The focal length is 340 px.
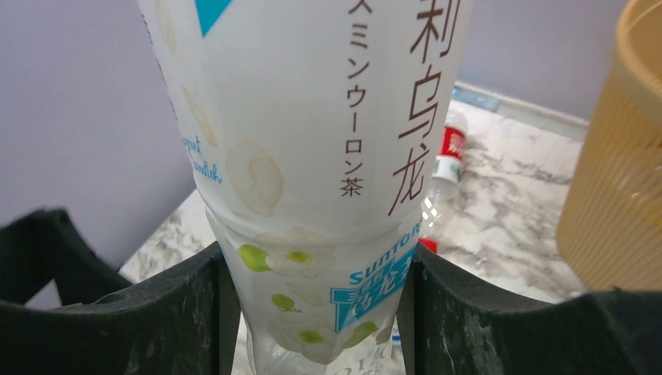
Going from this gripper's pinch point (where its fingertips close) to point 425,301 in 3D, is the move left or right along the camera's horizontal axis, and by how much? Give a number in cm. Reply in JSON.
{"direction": "right", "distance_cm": 3.1}

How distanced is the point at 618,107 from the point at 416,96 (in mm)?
238

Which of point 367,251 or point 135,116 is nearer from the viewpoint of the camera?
point 367,251

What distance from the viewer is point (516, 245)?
0.441 metres

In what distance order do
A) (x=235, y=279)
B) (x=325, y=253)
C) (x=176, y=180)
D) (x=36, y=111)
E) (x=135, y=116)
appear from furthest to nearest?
(x=176, y=180) → (x=135, y=116) → (x=36, y=111) → (x=235, y=279) → (x=325, y=253)

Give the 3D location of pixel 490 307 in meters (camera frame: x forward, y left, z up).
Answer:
(0.060, -0.028, -0.021)

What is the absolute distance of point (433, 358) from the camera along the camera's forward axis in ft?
0.268

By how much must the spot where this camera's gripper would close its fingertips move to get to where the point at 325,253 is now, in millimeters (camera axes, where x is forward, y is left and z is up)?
(-71, -5, 4)

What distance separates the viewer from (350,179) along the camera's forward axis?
6.8 cm

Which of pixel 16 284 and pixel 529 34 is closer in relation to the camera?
pixel 16 284

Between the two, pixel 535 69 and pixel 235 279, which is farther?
pixel 535 69

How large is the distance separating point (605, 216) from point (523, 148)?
24.7 cm

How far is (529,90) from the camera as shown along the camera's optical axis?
0.521 meters

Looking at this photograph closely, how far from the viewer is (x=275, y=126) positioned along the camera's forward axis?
2.39 inches

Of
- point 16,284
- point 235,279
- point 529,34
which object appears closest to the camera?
point 235,279

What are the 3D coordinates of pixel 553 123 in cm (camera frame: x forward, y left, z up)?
(51.3, -33.7, 10.2)

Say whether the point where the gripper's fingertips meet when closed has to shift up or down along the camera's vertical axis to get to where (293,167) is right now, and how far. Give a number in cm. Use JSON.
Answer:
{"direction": "up", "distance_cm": 2.3}

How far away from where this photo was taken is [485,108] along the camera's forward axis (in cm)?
56.5

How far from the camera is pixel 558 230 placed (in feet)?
1.348

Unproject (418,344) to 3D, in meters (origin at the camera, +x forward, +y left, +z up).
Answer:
(0.095, -0.024, -0.044)

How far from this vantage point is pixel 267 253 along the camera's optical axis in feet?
0.264

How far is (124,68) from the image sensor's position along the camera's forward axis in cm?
54.4

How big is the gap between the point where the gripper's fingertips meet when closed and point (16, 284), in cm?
19.2

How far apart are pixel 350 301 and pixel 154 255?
64.5cm

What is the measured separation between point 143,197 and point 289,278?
2.220 ft

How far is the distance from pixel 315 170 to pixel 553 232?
0.472 meters

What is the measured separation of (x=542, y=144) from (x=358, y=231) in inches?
20.77
